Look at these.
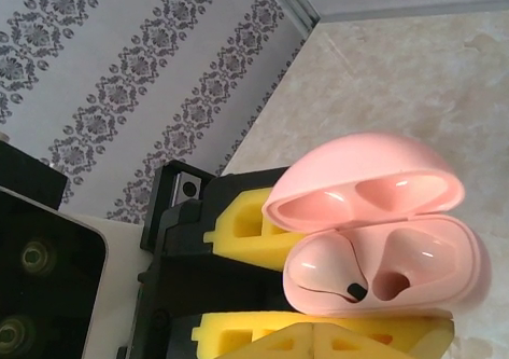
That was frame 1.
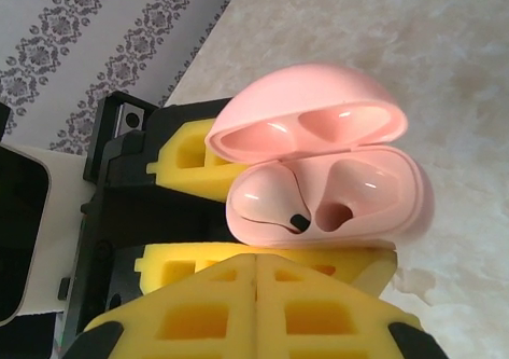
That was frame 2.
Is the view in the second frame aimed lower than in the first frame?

yes

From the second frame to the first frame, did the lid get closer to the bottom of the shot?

yes

